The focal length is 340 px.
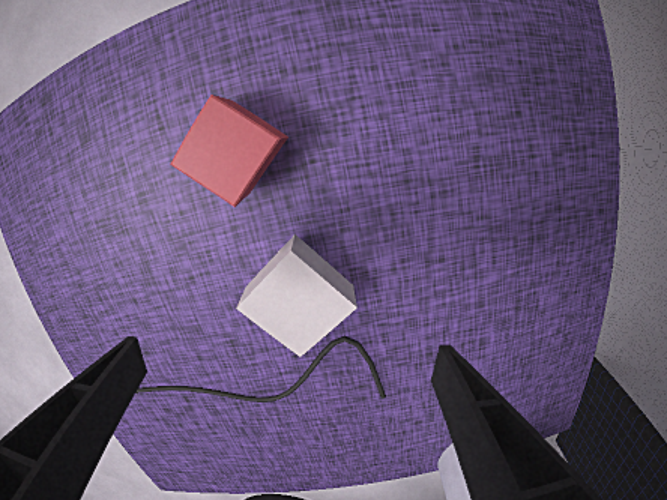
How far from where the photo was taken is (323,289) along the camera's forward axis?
0.542 ft

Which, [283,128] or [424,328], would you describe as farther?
[424,328]

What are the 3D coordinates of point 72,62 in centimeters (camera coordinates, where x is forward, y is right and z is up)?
(14.0, -15.0, 11.4)

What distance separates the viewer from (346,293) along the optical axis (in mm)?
173

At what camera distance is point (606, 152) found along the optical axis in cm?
16.7

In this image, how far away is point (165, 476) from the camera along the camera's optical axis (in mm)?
263

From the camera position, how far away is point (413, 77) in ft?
0.510

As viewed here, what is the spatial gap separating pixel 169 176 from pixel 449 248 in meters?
0.160

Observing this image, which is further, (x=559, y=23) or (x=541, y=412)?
(x=541, y=412)

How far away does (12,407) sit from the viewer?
241 mm

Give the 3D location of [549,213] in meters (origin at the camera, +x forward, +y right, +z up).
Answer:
(0.181, 0.131, 0.024)

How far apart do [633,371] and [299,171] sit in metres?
1.770

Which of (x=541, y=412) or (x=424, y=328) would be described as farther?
(x=541, y=412)

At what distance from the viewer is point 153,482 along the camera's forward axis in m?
0.269

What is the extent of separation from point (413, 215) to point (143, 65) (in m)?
0.168

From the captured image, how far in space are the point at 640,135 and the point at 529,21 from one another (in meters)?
1.086

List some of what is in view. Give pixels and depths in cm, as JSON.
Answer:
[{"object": "block", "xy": [298, 298], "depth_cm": 16.6}, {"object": "cube", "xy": [227, 149], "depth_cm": 13.2}]

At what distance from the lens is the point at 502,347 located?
0.699 feet
